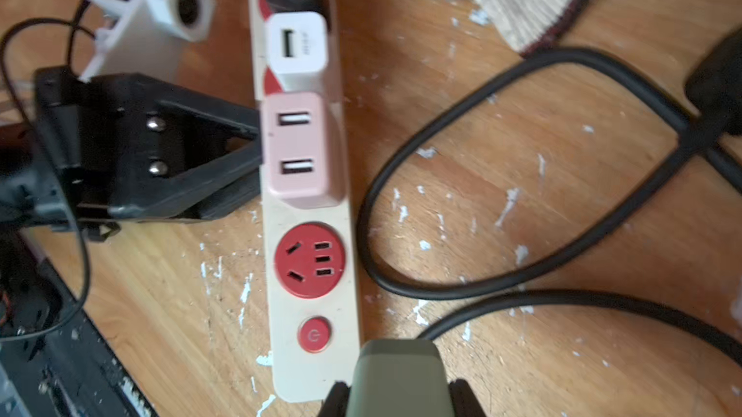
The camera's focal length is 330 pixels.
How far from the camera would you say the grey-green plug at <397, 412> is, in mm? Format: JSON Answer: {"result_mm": 72}
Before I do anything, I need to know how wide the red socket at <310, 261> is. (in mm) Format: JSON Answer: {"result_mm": 38}
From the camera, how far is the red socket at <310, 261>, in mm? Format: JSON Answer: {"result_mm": 167}
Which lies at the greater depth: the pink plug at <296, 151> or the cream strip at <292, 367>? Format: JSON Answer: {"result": "cream strip"}
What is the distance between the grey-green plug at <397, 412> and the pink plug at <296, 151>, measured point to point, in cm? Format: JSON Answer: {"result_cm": 9.6}
